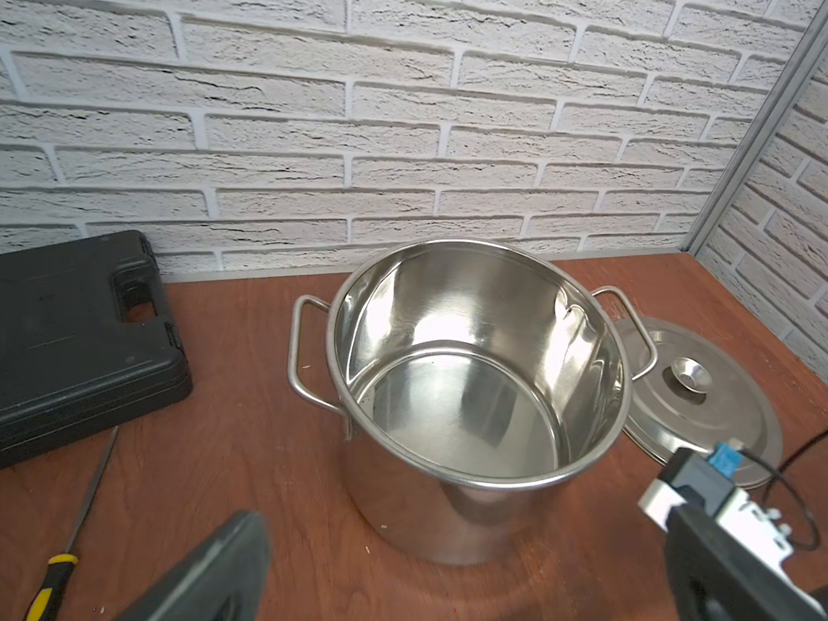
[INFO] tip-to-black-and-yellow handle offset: left 311 mm, then down 248 mm, then forward 110 mm
